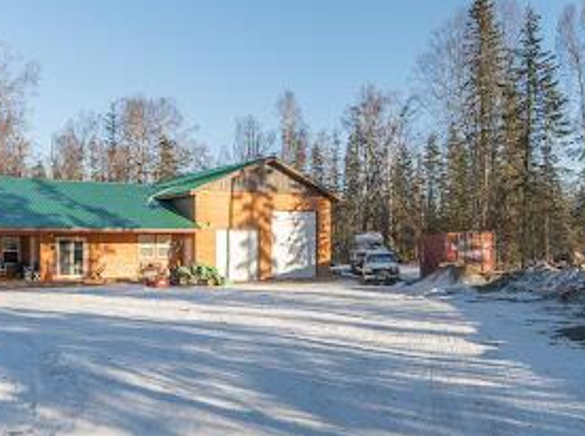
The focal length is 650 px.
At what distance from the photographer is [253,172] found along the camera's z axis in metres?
33.0

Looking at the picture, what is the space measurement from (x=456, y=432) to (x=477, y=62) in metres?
33.4

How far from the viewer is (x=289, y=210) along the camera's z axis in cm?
3373

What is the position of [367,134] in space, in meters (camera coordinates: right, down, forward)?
(5.57, -6.46, 52.73)

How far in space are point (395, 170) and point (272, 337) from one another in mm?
44309

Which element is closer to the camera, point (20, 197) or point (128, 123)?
point (20, 197)

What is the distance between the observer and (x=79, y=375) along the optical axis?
8.64m

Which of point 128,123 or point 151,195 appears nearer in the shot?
point 151,195

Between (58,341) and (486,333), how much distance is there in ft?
27.5

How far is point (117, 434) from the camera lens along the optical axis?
630 centimetres

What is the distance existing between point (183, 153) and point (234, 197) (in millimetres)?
26294

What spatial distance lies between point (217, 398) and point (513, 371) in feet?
14.9

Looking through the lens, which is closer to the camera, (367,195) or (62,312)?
(62,312)

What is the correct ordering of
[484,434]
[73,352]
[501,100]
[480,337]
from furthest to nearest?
[501,100], [480,337], [73,352], [484,434]

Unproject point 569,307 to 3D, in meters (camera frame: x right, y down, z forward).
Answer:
(7.03, 2.39, 17.94)

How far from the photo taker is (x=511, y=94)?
40.4 metres

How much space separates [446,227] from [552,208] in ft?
35.6

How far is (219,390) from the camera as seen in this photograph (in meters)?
8.06

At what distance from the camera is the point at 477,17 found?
38695 millimetres

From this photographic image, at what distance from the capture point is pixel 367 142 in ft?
174

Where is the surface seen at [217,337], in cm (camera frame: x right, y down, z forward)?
(-145, 227, 1200)

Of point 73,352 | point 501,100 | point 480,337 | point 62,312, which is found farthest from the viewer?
point 501,100

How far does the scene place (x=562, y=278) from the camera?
21.2 m
